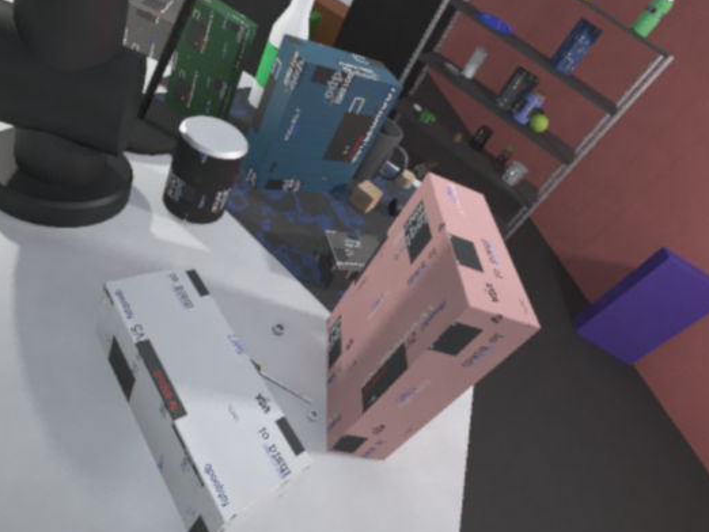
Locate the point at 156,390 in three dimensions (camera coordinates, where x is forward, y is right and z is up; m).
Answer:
(0.329, -0.141, -0.088)

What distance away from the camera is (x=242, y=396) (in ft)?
1.153

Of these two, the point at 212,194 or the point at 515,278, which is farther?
the point at 212,194

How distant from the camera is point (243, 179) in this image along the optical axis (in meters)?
0.648

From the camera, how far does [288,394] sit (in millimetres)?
453

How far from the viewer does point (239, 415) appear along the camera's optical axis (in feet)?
1.118

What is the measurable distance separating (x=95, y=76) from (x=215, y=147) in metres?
0.126

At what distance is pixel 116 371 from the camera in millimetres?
387

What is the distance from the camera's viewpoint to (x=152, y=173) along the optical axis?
1.889ft

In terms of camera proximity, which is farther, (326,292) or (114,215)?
(326,292)

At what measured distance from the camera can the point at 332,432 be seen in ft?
1.410

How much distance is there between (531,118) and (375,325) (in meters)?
1.822

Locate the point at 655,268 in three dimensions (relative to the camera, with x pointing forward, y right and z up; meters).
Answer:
(2.107, 1.431, -0.010)

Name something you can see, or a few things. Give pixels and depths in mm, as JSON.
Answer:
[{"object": "can", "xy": [204, 170], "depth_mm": 488}, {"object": "box", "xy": [197, 401], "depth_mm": 334}, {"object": "block", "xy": [366, 196], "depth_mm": 713}]

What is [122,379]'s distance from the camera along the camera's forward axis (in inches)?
14.89

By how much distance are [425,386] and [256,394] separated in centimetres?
13.3

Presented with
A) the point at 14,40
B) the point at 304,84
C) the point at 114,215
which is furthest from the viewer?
the point at 304,84

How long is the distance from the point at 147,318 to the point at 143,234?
0.179 m
